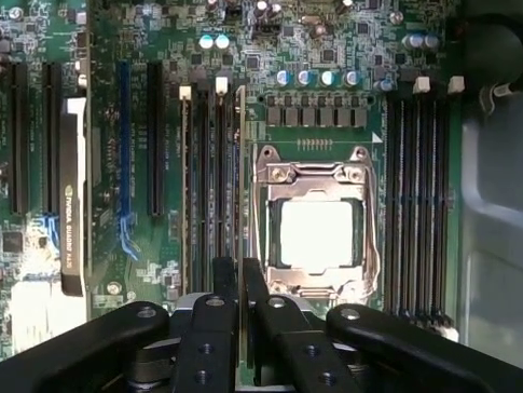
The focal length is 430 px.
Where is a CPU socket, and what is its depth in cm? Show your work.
Position in the image: (314, 208)
Endpoints: (314, 298), (317, 163)
Apparent size = sqrt((317 - 314)^2 + (298 - 163)^2) = 135 px
Physical size: about 8.1 cm
Depth = focal length * physical size / apparent size = 430 * 8.1 / 135 = 25.8 cm
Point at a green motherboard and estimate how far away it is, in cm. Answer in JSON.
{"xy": [198, 82], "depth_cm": 23.1}
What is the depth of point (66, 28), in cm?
25.4
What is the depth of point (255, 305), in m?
0.113
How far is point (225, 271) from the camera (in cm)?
13.8
